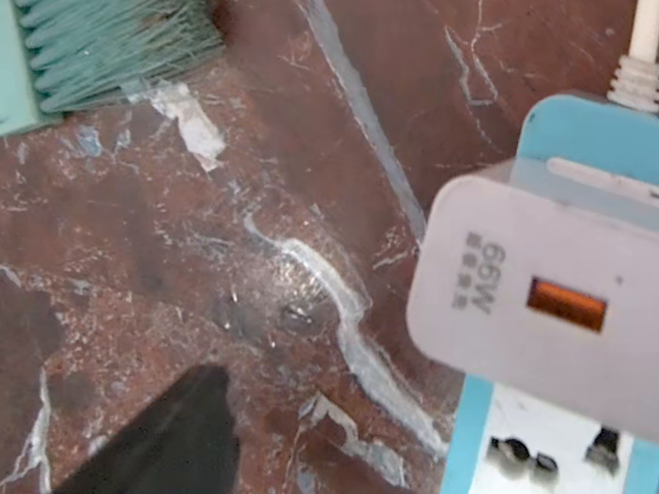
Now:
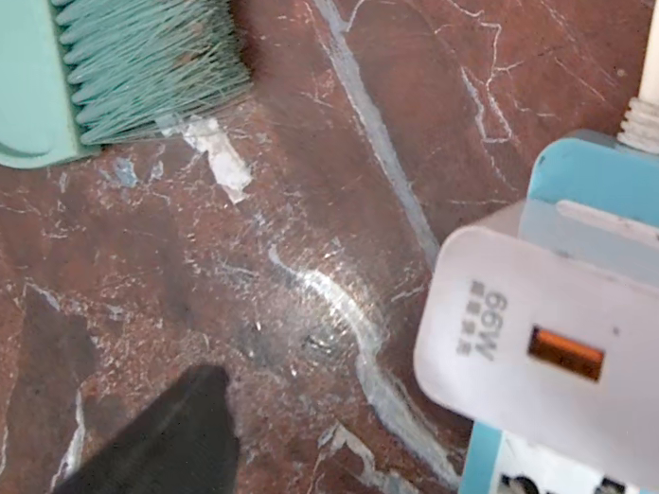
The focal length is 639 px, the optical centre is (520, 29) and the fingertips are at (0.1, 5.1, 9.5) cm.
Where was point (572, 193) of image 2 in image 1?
[563, 151]
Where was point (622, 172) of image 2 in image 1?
[614, 129]
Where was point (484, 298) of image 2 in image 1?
[480, 250]
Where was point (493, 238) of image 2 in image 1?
[490, 187]
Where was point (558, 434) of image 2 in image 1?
[557, 387]
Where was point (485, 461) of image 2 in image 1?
[474, 423]
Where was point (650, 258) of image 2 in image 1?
[646, 211]
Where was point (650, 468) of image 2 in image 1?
[653, 418]
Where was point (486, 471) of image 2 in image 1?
[475, 434]
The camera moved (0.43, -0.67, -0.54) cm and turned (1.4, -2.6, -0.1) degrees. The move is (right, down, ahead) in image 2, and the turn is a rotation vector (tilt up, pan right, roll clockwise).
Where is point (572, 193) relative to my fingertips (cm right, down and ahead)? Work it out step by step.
In image 1: (563, 151)
Lens distortion: small, but non-square pixels can throw off triangulation
Depth by eye ~ 15.6 cm
Right of the camera ~ 1.3 cm
Down from the camera ~ 3.7 cm
From the fingertips = (right, down, depth) - fingertips = (1.3, 3.7, 15.6) - (0.1, 5.1, 9.5) = (1.2, -1.4, 6.1) cm
Would closing now pinch that exact spot? no
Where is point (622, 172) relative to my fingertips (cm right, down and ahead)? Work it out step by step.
In image 1: (614, 129)
Lens distortion: small, but non-square pixels can throw off triangulation
Depth by eye ~ 15.5 cm
Right of the camera ~ 2.5 cm
Down from the camera ~ 3.3 cm
From the fingertips = (right, down, depth) - fingertips = (2.5, 3.3, 15.5) - (0.1, 5.1, 9.5) = (2.4, -1.8, 6.0) cm
Would closing now pinch that exact spot? no
